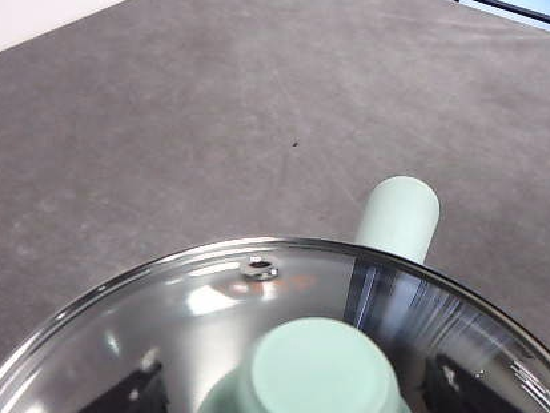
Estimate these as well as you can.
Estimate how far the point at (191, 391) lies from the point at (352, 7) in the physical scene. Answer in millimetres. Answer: 616
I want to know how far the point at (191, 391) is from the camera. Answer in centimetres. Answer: 16.3
